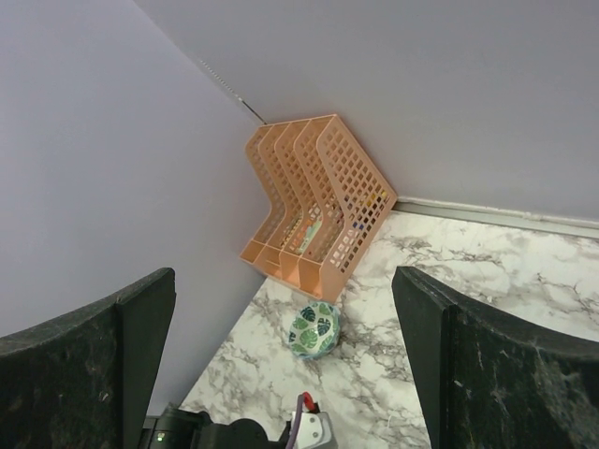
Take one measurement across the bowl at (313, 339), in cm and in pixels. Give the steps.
Actual size ≈ 11.4 cm
Edges: (313, 302), (313, 358)
Apparent size = 358 − 302 = 56 px
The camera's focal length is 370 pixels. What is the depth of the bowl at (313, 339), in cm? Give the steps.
Distance from the camera = focal length × actual size / apparent size = 370 × 11.4 / 56 = 75.3 cm
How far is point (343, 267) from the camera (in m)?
0.832
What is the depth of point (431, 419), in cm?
11.0
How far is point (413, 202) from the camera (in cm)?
86.4
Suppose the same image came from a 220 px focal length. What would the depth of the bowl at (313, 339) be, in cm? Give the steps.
Distance from the camera = focal length × actual size / apparent size = 220 × 11.4 / 56 = 44.8 cm
